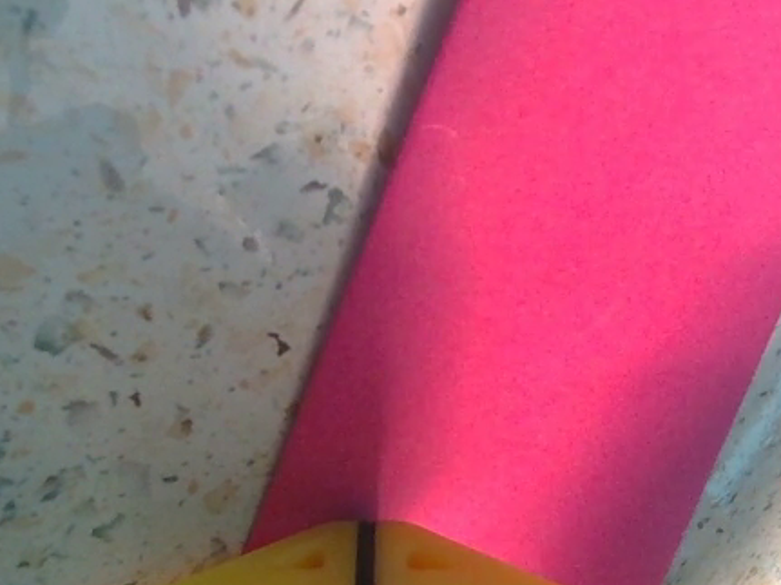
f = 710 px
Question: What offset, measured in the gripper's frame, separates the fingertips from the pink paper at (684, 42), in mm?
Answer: Move the gripper 38 millimeters right, 62 millimeters up and 23 millimeters forward.

